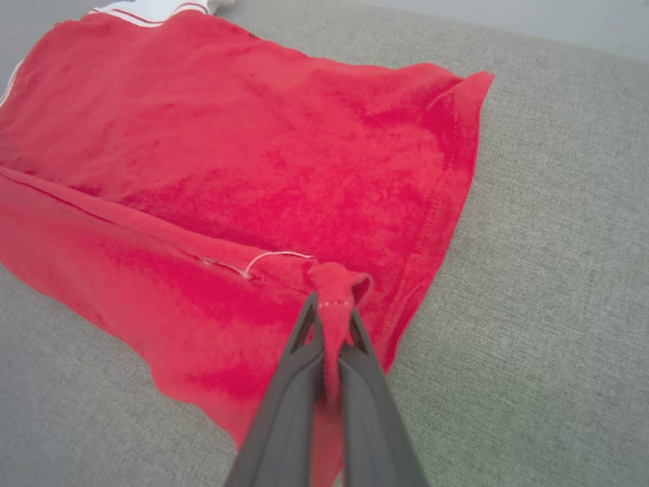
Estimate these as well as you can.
distance from camera to the point at (413, 247)? (Unit: inches) Round it. Write numbers in words.
seven inches
If I drew a straight line from the garment at pixel (244, 155) to the point at (413, 247), how long would it be? (Unit: inches) Round it. Write numbers in words.
five inches
For the garment at pixel (244, 155) and the point at (80, 201), whose distance to the camera is larger?
the garment at pixel (244, 155)
The point at (136, 435) is how far from the camera? (Unit: inches) Round it. Write numbers in words.
seven inches
Depth check: is the point at (568, 325) in front of the point at (267, 137) from the camera's point of view? (yes/no)
yes
Give me the direct distance from the point at (568, 325) to the point at (80, 201). (Unit: inches) Round it. Write numbers in words.
ten inches
What distance separates the point at (75, 203) from the camera? (Unit: inches) Round it. Write numbers in words.
seven inches
